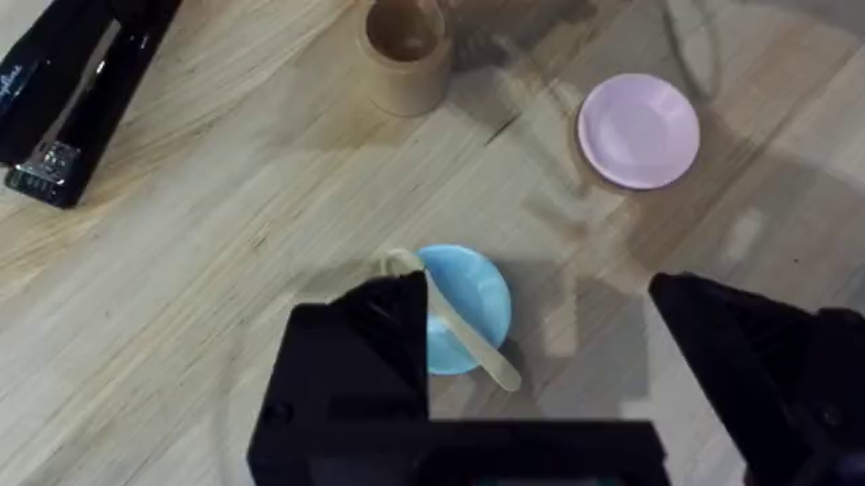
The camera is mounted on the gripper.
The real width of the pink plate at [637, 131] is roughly 8.0cm.
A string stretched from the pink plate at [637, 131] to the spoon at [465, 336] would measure 18.0cm.
